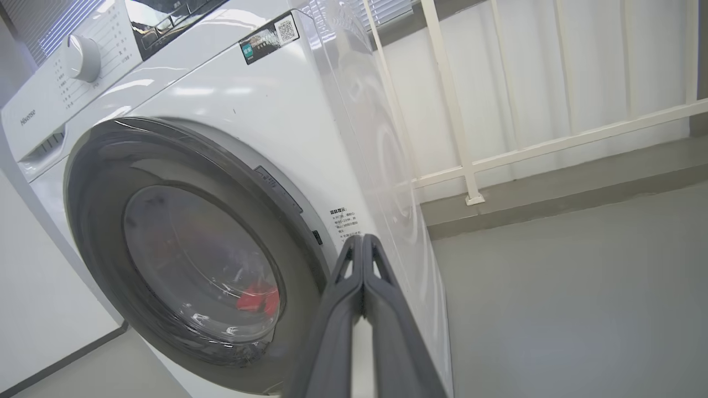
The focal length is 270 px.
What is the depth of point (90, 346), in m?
1.354
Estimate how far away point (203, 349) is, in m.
0.475
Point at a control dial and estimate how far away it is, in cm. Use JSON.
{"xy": [82, 57], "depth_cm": 30.9}
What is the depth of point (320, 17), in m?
0.287
